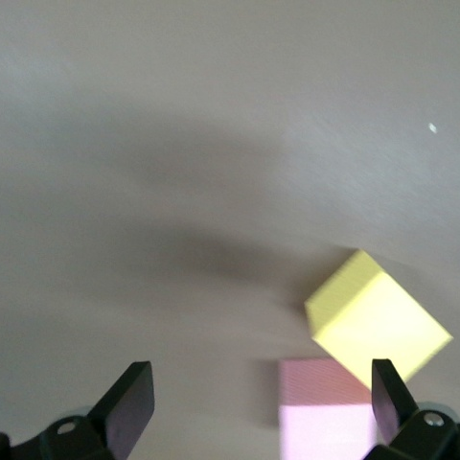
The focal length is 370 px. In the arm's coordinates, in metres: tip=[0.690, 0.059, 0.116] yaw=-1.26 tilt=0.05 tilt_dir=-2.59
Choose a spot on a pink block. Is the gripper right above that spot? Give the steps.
Pink block: pixel (328, 424)
Spot straight below the gripper: (268, 285)
Gap right in the image ≈ 0.039 m
Gap up in the image ≈ -0.079 m
Image right, in the arm's axes = (cos(yaw), sin(yaw)) = (cos(-1.26), sin(-1.26)) = (0.306, -0.952)
Image up, in the arm's axes = (-sin(yaw), cos(yaw)) = (0.952, 0.306)
Move = gap right × image right + gap up × image up = 0.039 × (0.306, -0.952) + (-0.079) × (0.952, 0.306) = (-0.063, -0.061) m
Goal = tip + move = (0.690, 0.059) + (-0.063, -0.061) = (0.627, -0.002) m
Distance to move = √((-0.063)² + (-0.061)²) = 0.088 m
Lined up (within 0.02 m)? 0.088 ≥ 0.02, so no
